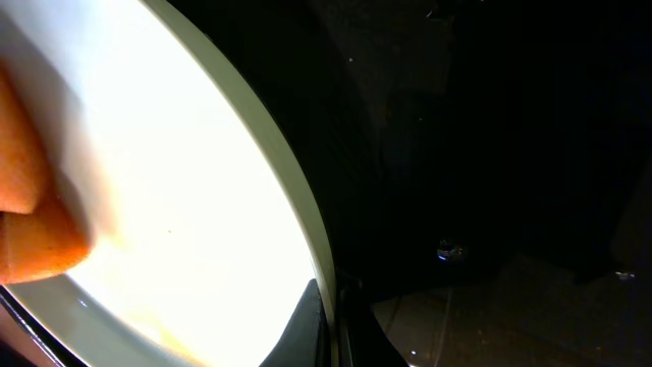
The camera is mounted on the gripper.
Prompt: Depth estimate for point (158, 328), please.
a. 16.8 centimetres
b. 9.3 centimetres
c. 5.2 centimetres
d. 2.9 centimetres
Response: a. 16.8 centimetres

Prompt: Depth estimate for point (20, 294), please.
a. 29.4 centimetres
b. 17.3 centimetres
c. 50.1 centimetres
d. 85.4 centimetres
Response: b. 17.3 centimetres

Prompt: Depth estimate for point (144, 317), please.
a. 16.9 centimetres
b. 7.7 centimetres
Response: a. 16.9 centimetres

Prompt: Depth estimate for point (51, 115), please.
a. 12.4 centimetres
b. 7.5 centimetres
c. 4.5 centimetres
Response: a. 12.4 centimetres

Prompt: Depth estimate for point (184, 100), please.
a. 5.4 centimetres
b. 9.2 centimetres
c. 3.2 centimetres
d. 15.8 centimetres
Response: b. 9.2 centimetres

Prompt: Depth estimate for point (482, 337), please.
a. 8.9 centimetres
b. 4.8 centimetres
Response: a. 8.9 centimetres

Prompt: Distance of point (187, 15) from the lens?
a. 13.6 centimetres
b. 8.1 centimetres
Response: b. 8.1 centimetres

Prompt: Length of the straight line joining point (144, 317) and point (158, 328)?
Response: 1.0 centimetres.

